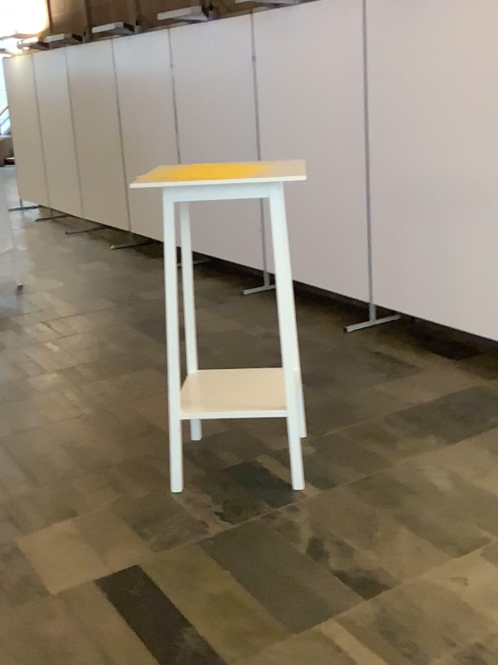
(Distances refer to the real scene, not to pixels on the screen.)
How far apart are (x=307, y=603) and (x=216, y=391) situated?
0.95m

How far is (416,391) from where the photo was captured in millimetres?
3964

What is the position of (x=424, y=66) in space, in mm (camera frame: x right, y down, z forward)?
(911, -1382, 4215)

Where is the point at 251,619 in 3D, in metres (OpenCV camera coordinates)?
(0.01, 0.81, 2.42)

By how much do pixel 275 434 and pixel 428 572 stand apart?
1110 mm

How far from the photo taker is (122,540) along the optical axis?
2.87 metres

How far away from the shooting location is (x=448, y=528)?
280 centimetres

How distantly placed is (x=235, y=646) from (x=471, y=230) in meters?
2.61

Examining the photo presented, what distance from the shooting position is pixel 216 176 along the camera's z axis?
3.01 metres

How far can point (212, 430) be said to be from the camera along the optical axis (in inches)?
145

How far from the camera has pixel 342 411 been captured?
3825 mm

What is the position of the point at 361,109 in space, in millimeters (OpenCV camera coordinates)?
(645, -1278, 4676)

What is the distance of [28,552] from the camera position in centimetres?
284

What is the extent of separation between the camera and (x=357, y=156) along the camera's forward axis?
4790 millimetres

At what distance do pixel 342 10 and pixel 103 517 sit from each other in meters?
3.13

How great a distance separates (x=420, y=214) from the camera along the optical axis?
449cm
